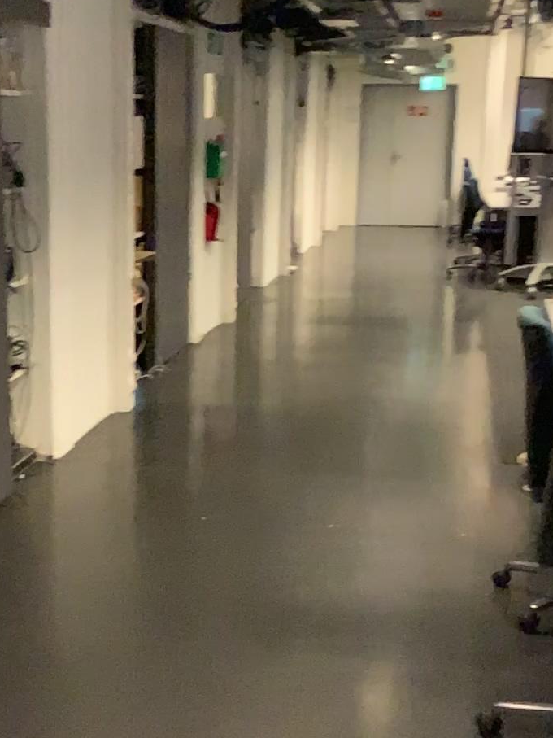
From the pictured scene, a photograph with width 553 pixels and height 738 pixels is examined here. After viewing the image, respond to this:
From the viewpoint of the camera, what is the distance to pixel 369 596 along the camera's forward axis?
4.24 m

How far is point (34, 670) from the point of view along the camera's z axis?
3.60 m

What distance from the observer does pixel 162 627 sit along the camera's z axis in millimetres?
3940

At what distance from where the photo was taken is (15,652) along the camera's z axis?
3.73 metres

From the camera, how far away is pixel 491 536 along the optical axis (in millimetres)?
4880
